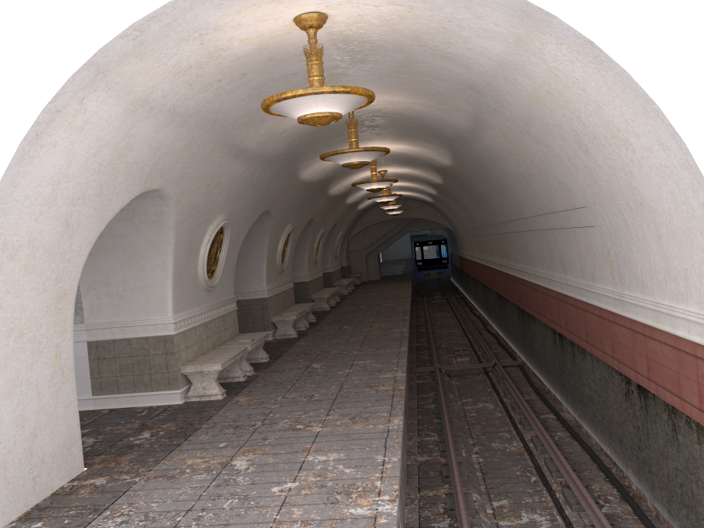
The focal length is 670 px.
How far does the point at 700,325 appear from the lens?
5.26m

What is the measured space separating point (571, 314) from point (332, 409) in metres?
3.88

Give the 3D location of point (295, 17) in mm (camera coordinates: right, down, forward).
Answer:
(-495, -2143, 5809)

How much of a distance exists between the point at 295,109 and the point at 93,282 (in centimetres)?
512

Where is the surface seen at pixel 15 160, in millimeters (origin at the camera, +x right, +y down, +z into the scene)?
(-2529, -776, 5008)

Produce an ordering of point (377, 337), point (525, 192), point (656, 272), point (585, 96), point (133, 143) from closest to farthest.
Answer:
point (585, 96), point (656, 272), point (133, 143), point (525, 192), point (377, 337)

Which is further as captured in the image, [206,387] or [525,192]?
[525,192]

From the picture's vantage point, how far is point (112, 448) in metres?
7.40

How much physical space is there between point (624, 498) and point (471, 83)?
187 inches

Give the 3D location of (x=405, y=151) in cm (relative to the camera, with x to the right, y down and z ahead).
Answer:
(119, -249, 1493)

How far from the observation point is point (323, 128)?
11.1 m

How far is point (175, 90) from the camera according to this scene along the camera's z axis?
6333 millimetres

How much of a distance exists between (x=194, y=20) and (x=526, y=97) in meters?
3.30

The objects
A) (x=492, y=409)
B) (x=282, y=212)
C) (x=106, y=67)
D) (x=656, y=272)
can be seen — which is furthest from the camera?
(x=282, y=212)

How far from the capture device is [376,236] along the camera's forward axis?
34.5 meters

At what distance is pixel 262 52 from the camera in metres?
6.53

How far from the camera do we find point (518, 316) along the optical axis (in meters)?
15.9

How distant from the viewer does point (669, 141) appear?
472cm

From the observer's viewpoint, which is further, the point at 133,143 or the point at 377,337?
the point at 377,337

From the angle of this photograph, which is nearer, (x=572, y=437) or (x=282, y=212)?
(x=572, y=437)

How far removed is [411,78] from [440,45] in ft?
5.26

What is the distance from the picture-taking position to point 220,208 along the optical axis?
34.7ft

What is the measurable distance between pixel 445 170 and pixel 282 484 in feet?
37.6
